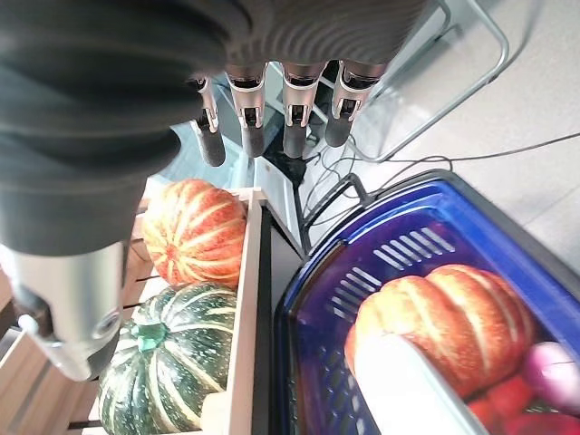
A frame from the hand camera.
The point at column 509, row 188 sits deeper in the scene than the point at column 353, row 302, by 0.236 m.
The point at column 167, row 124 sits 0.068 m from the camera.
The point at column 131, row 141 sits 0.061 m from the camera.
The depth of the point at column 391, row 325 is 0.369 m.
